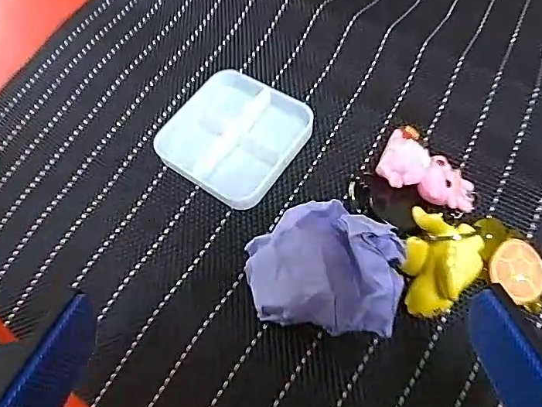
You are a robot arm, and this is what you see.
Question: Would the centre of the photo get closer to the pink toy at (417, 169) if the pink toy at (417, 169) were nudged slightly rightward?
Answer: no

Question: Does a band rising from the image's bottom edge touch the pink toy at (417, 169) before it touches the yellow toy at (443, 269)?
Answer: no

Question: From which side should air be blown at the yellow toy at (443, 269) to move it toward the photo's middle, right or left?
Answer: right

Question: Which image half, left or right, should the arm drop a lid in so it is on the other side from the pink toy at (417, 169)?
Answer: left

